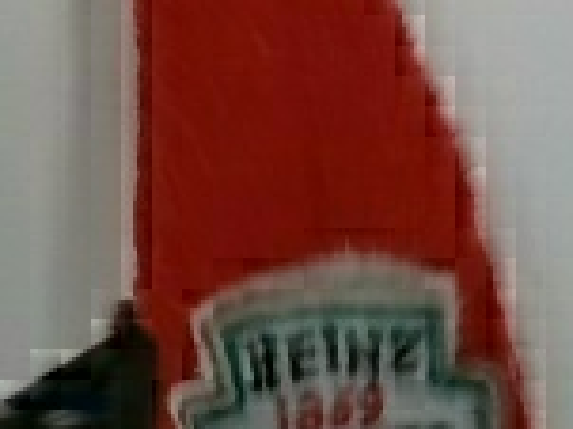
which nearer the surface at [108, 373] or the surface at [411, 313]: The surface at [108, 373]
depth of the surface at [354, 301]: 7 inches
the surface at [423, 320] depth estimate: 7 inches
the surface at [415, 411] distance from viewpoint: 7 inches
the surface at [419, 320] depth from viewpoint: 7 inches
